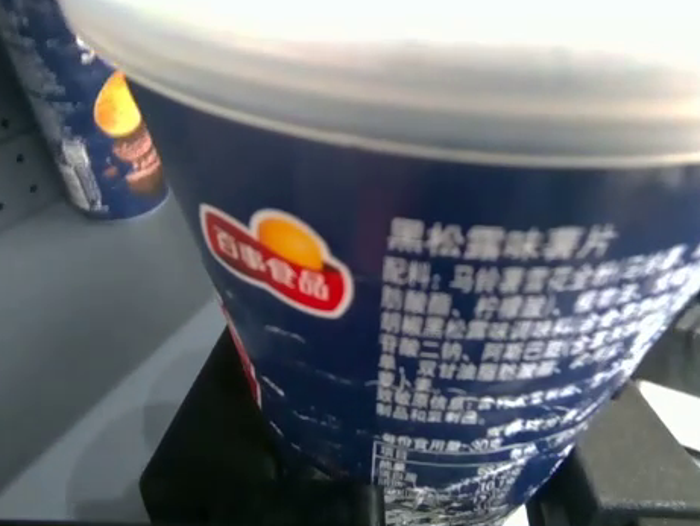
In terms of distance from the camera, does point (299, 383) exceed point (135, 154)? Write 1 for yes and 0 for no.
0
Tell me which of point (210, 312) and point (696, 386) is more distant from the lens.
point (696, 386)
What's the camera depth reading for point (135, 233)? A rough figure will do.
approximately 0.34 meters
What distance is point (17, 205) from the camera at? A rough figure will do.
approximately 0.33 meters
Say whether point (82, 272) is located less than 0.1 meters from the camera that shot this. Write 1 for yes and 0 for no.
0
